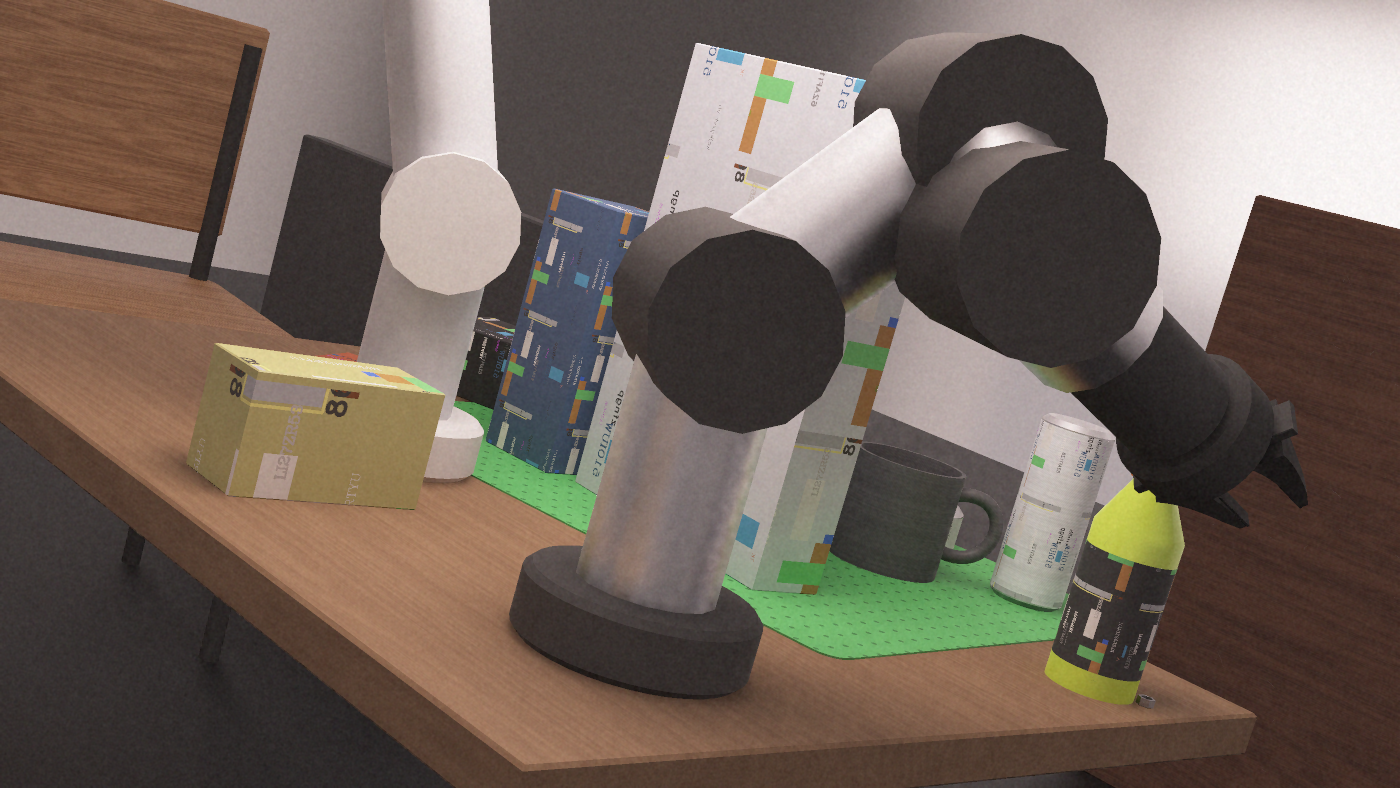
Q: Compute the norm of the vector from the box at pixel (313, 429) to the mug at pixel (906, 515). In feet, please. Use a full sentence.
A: The vector from the box at pixel (313, 429) to the mug at pixel (906, 515) has a length of 1.4 feet.
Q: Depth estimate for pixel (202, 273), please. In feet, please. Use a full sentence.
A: The estimated depth of pixel (202, 273) from the camera is 8.7 feet.
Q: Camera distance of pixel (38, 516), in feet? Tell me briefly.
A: Looking through the camera, pixel (38, 516) is about 9.3 feet away.
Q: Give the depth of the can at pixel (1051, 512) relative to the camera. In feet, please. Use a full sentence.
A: Along the camera's viewing axis, the can at pixel (1051, 512) is 4.0 feet out.
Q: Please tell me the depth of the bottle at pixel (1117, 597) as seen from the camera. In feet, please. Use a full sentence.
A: The depth at the bottle at pixel (1117, 597) is 3.4 feet.
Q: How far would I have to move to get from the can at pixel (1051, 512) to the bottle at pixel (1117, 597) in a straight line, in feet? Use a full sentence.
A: The actual distance between the can at pixel (1051, 512) and the bottle at pixel (1117, 597) is close to 0.6 feet.
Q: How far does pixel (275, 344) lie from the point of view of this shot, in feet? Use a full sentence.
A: The estimated depth of pixel (275, 344) from the camera is 4.7 feet.
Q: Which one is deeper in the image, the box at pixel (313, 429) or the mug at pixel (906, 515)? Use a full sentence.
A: Comparing the box at pixel (313, 429) and the mug at pixel (906, 515), the more distant object is the mug.
